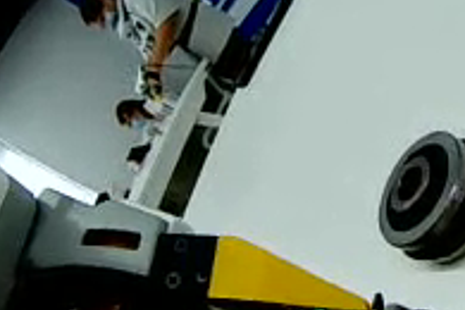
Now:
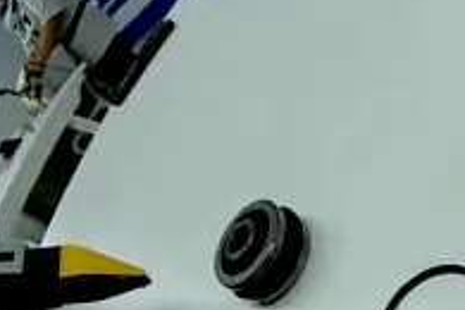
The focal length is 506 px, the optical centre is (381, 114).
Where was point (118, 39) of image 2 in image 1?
[236, 33]
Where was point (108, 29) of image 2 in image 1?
[225, 25]
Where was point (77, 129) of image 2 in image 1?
[205, 125]
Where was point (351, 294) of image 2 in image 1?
out of view
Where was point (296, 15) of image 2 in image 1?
out of view
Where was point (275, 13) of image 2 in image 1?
out of view
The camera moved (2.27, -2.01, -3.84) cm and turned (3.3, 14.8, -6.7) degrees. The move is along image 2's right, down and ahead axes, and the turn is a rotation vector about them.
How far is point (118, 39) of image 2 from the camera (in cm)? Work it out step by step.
Match in image 1: (236, 33)
Lens distortion: too large to triangulate
Depth by eye ~ 226.2 cm
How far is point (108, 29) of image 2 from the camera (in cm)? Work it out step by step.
Match in image 1: (225, 25)
Lens distortion: too large to triangulate
Depth by eye ~ 223.1 cm
